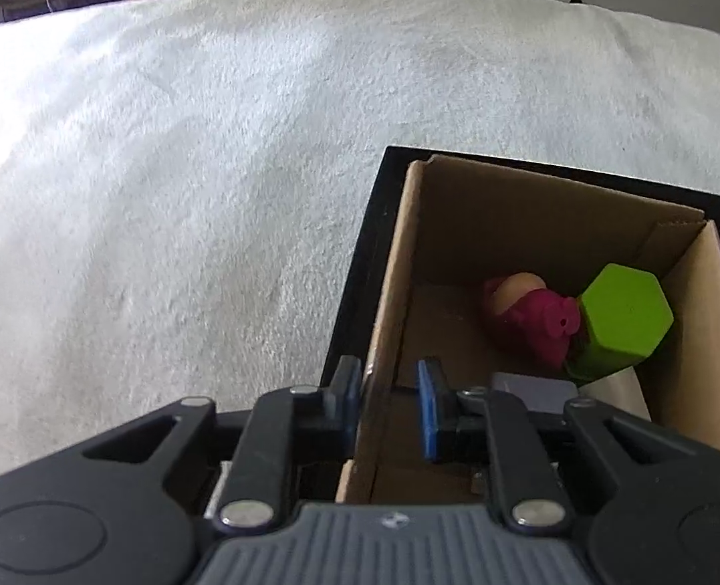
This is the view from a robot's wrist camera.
From the camera's viewpoint, the farther of pixel 273,182 and the pink toy located at 523,315 is pixel 273,182.
The green hexagonal block located at 627,315 is at a depth of 21 cm.
From where the picture was taken, pixel 624,87 is about 44 cm away.
distance from pixel 595,47 to the green hexagonal block located at 627,315 is roughly 43 cm
Measured point to point, pixel 273,182 and pixel 624,87 are 37 cm apart.
The depth at pixel 367,320 is 28 cm.
